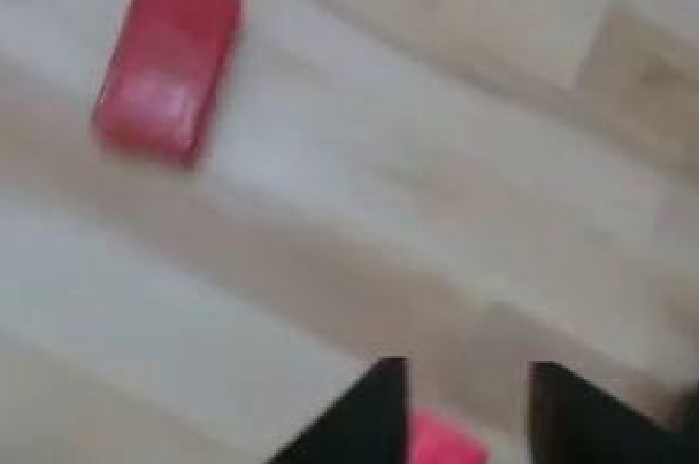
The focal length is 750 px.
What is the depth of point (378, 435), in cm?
7.9
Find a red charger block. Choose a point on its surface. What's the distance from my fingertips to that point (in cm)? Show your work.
Where the fingertips would meet: pixel (471, 391), depth ≈ 10.9 cm
Red charger block: pixel (157, 97), depth ≈ 25.1 cm
Ahead = object depth − fingertip depth = 25.1 − 10.9 = 14.2 cm
Right of the fingertips ≈ -9.2 cm
Down from the fingertips ≈ -7.5 cm
Total distance = √(ahead² + right² + down²) = √(14.2² + (-9.2)² + (-7.5)²) = 18.5 cm
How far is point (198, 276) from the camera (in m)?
0.259
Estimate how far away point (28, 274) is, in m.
0.250
